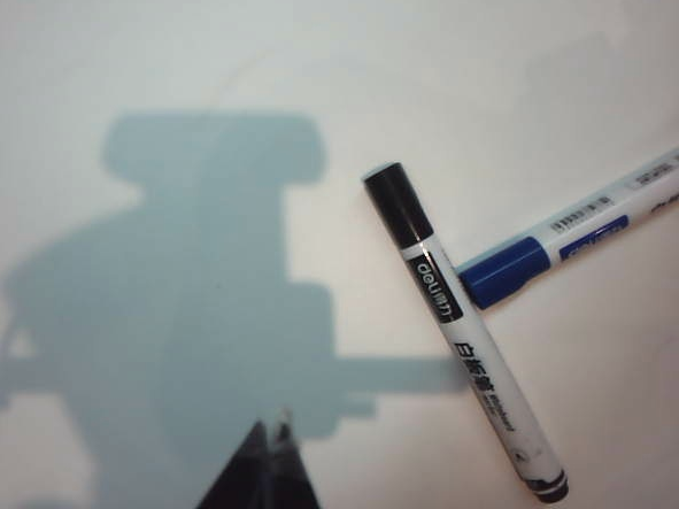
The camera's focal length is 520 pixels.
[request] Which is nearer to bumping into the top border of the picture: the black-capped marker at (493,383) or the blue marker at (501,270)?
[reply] The blue marker.
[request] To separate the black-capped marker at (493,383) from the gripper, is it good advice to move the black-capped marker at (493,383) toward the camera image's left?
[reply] No.
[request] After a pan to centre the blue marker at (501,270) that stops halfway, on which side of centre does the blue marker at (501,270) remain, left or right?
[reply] Right.
